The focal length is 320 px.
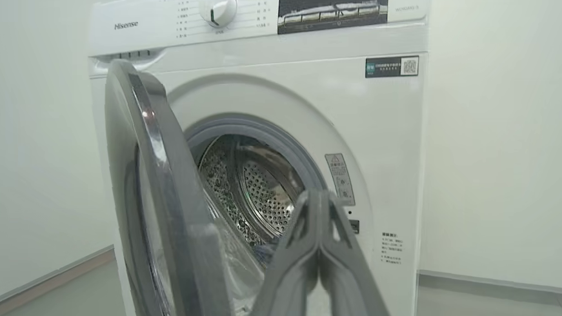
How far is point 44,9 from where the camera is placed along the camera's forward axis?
3.143 feet

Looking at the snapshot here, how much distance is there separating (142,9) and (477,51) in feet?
2.603

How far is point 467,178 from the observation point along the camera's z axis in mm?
868

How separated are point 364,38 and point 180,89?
0.826 ft

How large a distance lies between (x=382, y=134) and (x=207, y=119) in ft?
0.788

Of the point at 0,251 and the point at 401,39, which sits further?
the point at 0,251

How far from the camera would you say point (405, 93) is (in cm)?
35.7

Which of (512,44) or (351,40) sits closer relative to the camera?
(351,40)

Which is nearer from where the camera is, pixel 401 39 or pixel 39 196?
pixel 401 39

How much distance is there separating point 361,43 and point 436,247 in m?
0.802

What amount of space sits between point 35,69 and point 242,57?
861 mm

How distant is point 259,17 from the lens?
1.304 ft

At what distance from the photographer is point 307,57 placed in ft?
1.268

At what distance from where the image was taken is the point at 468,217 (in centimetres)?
88.6

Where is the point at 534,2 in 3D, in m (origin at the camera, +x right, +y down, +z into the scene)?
(0.628, -0.388, 0.739)

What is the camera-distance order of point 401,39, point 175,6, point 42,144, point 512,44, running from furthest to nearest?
point 42,144 > point 512,44 > point 175,6 > point 401,39

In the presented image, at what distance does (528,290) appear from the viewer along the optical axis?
0.930 m

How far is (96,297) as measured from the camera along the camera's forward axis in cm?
104.1

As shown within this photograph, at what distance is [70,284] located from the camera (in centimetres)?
113.2

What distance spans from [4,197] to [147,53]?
78.0 centimetres

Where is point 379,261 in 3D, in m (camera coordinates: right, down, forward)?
(0.130, 0.138, 0.408)

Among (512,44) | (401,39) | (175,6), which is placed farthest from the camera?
(512,44)

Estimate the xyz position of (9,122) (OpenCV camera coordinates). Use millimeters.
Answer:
(-747, -96, 910)
